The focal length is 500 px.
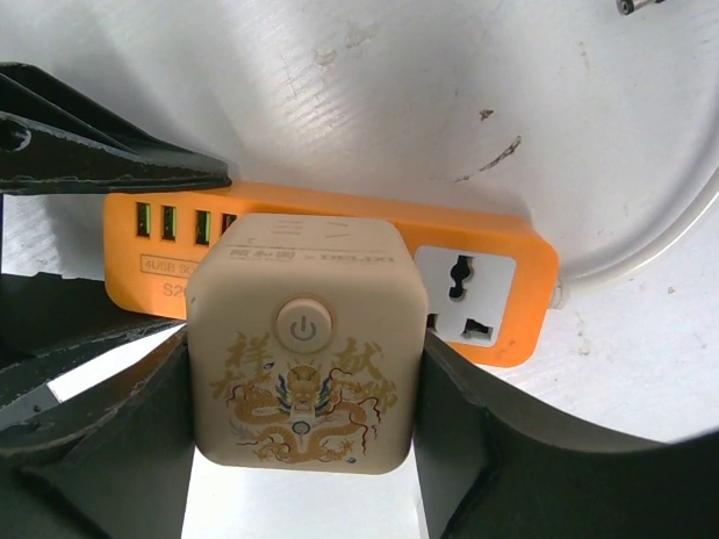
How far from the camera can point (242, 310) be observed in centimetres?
10.8

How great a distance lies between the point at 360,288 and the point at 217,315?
0.03 metres

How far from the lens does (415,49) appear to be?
0.588 ft

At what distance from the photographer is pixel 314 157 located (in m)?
0.19

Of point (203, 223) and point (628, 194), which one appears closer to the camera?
point (203, 223)

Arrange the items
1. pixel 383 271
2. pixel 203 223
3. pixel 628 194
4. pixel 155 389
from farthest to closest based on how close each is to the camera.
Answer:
1. pixel 628 194
2. pixel 203 223
3. pixel 383 271
4. pixel 155 389

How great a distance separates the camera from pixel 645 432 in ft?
0.75

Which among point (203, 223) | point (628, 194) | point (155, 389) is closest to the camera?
point (155, 389)

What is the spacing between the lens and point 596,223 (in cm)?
19.9

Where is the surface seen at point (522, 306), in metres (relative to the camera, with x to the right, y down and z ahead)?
(0.055, 0.013, 0.177)

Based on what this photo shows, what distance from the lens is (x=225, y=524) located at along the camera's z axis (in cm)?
25.8

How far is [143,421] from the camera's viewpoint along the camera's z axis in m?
0.08

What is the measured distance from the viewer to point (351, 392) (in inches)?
4.54

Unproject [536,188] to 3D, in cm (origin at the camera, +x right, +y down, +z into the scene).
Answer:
(6.5, -3.0, 19.5)

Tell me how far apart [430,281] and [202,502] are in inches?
7.01

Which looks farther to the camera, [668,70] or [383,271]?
[668,70]

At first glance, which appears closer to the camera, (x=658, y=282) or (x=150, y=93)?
(x=150, y=93)

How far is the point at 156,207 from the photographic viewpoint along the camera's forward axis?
169mm

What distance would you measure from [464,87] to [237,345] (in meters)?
0.13

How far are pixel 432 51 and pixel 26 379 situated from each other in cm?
17.7

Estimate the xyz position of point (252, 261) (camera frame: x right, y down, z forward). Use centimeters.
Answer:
(-2.4, -0.2, 10.9)

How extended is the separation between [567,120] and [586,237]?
0.04m
